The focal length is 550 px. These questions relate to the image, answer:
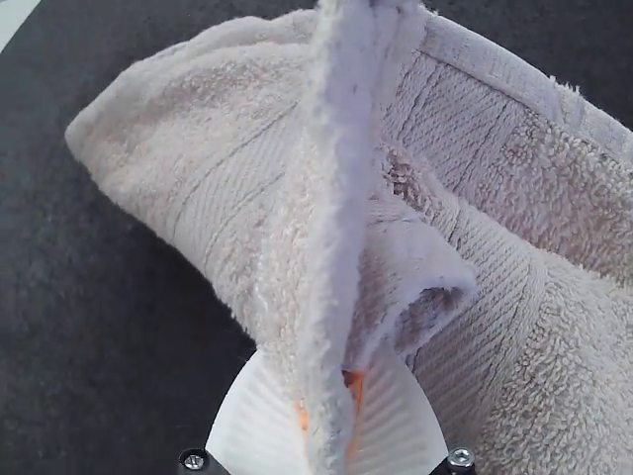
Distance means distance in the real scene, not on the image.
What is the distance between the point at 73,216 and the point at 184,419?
0.12 m

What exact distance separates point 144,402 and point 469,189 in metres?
0.15

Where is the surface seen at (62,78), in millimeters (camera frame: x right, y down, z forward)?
(-165, -108, 290)

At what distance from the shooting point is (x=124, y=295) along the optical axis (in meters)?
0.22

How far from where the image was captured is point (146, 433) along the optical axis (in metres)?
0.20

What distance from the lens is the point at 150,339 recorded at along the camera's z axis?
0.683 feet

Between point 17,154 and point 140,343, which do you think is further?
point 17,154

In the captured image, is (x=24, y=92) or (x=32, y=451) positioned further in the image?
(x=24, y=92)

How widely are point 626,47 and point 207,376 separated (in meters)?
0.22

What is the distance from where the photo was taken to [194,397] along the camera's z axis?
0.19 m

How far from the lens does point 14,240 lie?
0.26 m

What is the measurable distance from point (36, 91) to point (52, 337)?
17.4cm

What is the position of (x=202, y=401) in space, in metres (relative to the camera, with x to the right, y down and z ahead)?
(-0.045, 0.057, 0.192)

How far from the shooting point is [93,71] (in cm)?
27.9

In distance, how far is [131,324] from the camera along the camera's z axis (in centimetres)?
21.4

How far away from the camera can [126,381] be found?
206 millimetres

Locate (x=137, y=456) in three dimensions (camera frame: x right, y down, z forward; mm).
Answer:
(-75, 84, 193)

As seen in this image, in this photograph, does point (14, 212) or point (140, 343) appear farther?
point (14, 212)

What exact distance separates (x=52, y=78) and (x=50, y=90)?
0.01 meters

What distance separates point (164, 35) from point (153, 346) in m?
0.17

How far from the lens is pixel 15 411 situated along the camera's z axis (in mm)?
225
